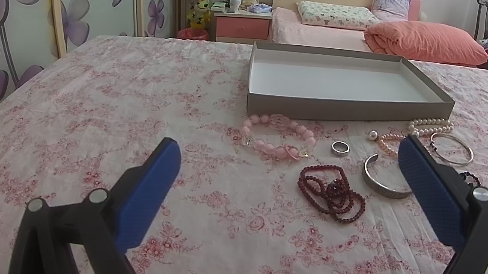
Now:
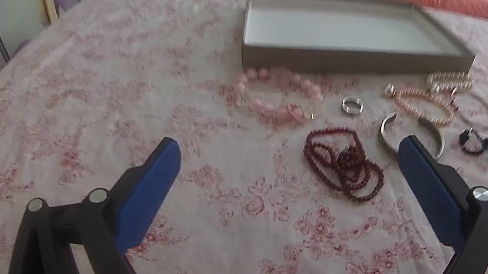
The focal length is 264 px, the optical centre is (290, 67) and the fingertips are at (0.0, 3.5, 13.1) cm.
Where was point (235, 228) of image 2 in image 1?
[240, 241]
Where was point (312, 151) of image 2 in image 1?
[305, 183]
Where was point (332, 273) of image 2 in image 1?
out of view
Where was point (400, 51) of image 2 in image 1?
[387, 100]
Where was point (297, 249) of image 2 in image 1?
[291, 258]
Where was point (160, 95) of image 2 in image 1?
[175, 132]
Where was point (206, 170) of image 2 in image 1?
[216, 194]
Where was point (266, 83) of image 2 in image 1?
[267, 127]
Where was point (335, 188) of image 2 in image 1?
[323, 212]
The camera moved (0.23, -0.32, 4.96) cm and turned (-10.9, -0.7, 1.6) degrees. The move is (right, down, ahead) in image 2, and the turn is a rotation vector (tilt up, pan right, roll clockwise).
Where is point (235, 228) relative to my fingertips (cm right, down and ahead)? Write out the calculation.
Match in image 1: (240, 241)
Lens distortion: too large to triangulate
Depth by eye ≈ 14.9 cm
Right of the camera ≈ -3.7 cm
Down from the camera ≈ 10.8 cm
From the fingertips = (right, down, depth) − fingertips = (-3.7, 10.8, 14.9) − (0.0, 3.5, 13.1) = (-3.7, 7.3, 1.8) cm
If I closed now, would that point be between the fingertips? no
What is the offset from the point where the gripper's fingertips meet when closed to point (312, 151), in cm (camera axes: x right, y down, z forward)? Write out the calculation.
Match in image 1: (305, 183)
Lens distortion: too large to triangulate
Depth by eye ≈ 20.9 cm
Right of the camera ≈ 1.8 cm
Down from the camera ≈ 6.9 cm
From the fingertips = (right, down, depth) − fingertips = (1.8, 6.9, 20.9) − (0.0, 3.5, 13.1) = (1.8, 3.4, 7.8) cm
If I closed now, would that point be between the fingertips? no
